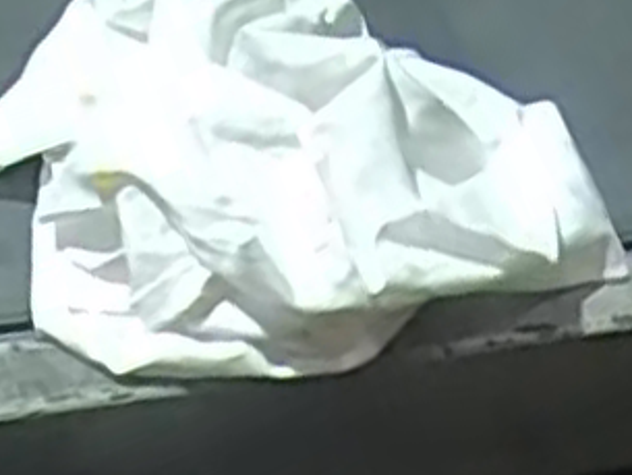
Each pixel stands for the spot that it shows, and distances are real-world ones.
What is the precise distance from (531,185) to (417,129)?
0.05 m

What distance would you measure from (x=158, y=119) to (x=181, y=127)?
0.01m

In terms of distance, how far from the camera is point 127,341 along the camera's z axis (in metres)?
0.50

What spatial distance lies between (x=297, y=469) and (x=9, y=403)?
10.9cm

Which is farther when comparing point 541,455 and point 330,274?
point 541,455

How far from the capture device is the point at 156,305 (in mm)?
500

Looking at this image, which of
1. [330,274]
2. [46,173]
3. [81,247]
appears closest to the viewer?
[330,274]

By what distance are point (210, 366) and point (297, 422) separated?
1.63 inches

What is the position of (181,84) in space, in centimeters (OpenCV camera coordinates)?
(-5.4, -6.2, 56.2)

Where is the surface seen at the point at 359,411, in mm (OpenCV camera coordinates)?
(16, 64, 519)

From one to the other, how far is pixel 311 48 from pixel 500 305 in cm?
12.4

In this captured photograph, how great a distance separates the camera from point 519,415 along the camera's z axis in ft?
1.77

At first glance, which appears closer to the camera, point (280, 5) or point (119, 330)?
point (119, 330)

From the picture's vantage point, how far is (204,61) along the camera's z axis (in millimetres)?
571

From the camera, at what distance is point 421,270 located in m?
0.48

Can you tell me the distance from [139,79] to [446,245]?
0.538ft

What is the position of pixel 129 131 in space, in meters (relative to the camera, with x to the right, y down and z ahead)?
(-0.072, -0.041, 0.542)

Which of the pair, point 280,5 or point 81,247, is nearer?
point 81,247

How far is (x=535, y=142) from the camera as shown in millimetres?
568

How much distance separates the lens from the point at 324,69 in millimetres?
533

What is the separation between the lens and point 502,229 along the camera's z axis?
512mm

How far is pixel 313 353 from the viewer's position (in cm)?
50.4

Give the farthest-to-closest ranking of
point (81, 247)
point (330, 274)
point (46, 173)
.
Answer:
point (46, 173), point (81, 247), point (330, 274)
